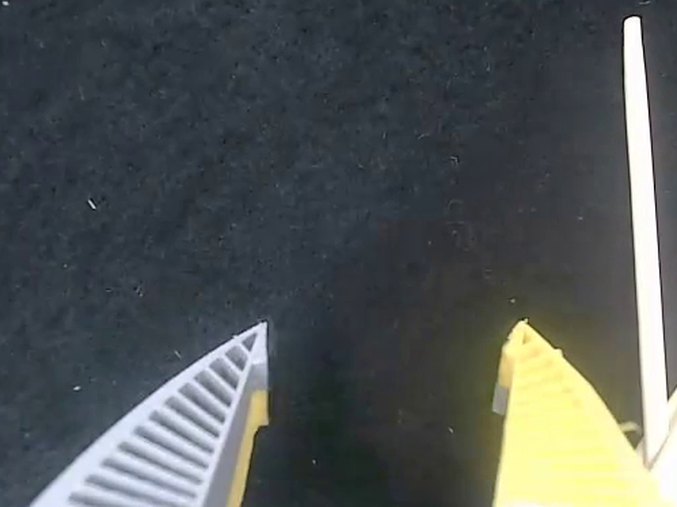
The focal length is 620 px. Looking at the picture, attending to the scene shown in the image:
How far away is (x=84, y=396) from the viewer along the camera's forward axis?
5.50 inches

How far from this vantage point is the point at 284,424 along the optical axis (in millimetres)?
147

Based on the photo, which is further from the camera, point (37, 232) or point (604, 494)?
point (37, 232)

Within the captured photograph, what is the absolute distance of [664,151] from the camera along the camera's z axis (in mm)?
181

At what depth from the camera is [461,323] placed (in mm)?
159

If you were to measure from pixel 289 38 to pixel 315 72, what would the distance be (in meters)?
0.012

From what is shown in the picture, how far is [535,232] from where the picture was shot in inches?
6.62

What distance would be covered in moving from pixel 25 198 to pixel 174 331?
47mm

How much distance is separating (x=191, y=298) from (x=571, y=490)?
0.309 ft

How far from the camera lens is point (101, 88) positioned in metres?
0.155

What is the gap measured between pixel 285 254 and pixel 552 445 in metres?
0.080

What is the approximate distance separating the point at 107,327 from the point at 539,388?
0.313 feet

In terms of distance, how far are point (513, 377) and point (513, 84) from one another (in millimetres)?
94

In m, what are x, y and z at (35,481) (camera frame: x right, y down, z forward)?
(-0.066, 0.050, 0.135)

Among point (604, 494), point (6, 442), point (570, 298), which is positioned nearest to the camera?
point (604, 494)

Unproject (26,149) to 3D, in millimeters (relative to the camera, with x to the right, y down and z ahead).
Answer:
(-75, -25, 149)

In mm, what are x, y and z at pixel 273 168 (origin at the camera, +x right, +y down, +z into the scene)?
(-17, -22, 158)

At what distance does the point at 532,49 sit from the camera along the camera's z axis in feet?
0.588

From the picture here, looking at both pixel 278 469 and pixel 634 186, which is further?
pixel 634 186

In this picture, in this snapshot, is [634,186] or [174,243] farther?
[634,186]

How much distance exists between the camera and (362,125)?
0.541 ft

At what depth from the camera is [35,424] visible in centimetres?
13.7

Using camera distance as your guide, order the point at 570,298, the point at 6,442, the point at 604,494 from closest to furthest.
1. the point at 604,494
2. the point at 6,442
3. the point at 570,298
